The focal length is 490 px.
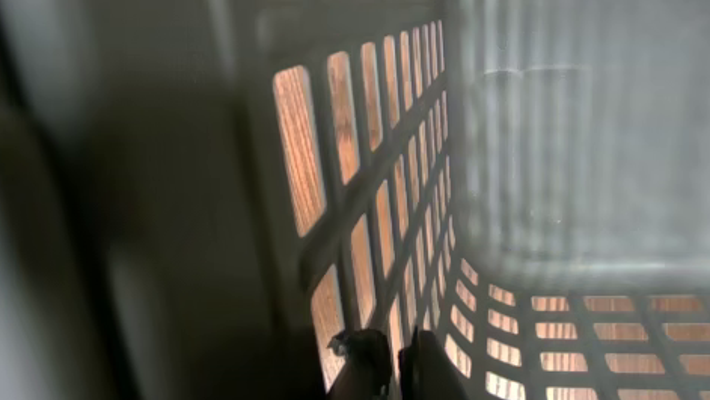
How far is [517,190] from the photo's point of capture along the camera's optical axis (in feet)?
0.934

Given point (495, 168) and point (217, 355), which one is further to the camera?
point (495, 168)

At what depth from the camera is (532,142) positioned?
0.272 meters

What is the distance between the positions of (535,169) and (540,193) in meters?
0.016

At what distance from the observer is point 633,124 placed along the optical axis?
0.840 feet

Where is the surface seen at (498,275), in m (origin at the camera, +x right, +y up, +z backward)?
(0.090, -0.047, -0.302)

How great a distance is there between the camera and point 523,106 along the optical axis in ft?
0.873

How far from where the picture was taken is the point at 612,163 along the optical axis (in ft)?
0.874

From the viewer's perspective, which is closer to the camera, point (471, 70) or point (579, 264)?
point (471, 70)

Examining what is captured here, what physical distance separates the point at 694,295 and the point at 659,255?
0.028 m

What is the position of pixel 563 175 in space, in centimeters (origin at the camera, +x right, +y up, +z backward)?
(12.2, 1.4, -27.5)

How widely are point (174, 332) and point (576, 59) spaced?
25.7cm

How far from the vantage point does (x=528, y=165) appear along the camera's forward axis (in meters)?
0.278

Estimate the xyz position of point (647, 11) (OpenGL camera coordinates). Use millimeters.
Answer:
(150, 97, -234)

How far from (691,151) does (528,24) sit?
11.6cm

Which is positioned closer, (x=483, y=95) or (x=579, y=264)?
(x=483, y=95)

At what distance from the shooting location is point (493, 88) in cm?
26.6

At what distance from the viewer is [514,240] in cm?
29.6

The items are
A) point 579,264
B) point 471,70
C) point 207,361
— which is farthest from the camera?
point 579,264

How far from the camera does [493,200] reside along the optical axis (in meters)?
0.290

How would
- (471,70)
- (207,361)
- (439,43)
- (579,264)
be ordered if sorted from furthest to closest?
(579,264), (471,70), (439,43), (207,361)

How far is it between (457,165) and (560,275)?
0.096 m
